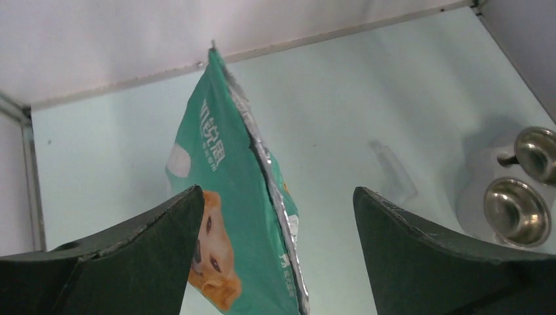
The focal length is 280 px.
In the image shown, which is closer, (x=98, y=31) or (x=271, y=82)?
(x=98, y=31)

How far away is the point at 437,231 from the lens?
0.086m

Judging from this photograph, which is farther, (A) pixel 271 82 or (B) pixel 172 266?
(A) pixel 271 82

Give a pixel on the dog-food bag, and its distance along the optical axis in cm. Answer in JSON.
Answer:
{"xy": [219, 154], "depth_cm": 24.6}

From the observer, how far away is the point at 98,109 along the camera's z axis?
580 mm

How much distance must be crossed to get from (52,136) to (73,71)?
13.5 centimetres

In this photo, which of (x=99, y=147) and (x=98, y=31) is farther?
(x=99, y=147)

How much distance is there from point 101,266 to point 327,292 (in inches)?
19.88

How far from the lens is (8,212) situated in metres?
0.483

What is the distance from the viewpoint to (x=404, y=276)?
8.8 centimetres

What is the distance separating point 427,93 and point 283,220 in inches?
24.37

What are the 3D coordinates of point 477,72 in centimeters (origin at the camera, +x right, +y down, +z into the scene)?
(49.9, -21.6, 70.4)

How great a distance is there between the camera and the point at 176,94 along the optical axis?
60.8cm

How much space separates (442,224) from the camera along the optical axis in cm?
56.5

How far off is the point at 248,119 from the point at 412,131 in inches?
20.82

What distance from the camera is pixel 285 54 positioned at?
26.34 inches

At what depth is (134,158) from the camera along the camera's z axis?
0.552m

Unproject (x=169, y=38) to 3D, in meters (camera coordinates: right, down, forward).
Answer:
(-0.219, -0.238, 0.556)
